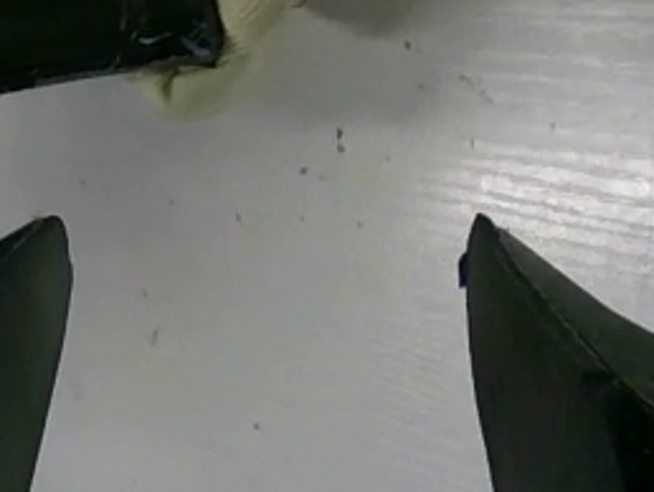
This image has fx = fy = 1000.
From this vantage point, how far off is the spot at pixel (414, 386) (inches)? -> 10.2
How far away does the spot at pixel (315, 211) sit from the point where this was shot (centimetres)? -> 26.5
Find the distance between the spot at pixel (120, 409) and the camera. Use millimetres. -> 350
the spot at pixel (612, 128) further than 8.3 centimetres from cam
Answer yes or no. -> yes
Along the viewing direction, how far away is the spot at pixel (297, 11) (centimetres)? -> 25.1
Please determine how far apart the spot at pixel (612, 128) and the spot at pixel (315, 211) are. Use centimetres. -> 8.8
